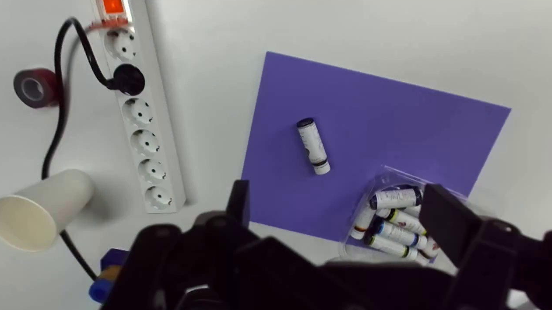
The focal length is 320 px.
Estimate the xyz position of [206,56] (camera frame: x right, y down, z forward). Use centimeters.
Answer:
(-9.0, -12.9, 41.9)

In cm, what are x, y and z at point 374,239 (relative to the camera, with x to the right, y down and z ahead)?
(14.4, 12.5, 47.2)

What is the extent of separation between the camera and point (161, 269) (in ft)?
0.298

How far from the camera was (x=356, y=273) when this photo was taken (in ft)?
0.304

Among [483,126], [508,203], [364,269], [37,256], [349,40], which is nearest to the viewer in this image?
[364,269]

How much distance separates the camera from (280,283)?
0.081 m

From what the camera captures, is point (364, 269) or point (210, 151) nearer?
point (364, 269)

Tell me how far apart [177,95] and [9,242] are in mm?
295

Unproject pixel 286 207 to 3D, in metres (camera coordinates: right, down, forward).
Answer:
(0.017, 0.080, 0.493)

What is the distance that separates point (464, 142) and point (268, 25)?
0.996 feet

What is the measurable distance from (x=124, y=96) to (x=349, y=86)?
0.288m

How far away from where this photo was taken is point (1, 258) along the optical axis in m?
0.579

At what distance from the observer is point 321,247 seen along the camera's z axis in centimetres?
51.7

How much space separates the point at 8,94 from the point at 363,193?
52.8cm

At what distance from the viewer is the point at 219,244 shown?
104 mm

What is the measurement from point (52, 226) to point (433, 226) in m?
0.485

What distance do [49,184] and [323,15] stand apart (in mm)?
432

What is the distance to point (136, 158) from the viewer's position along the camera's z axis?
1.442ft

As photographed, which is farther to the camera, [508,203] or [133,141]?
[508,203]

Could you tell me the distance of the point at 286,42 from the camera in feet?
1.329

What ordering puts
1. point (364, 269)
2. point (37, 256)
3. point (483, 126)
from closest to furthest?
1. point (364, 269)
2. point (483, 126)
3. point (37, 256)

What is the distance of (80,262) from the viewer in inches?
22.30

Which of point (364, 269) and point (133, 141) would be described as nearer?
point (364, 269)
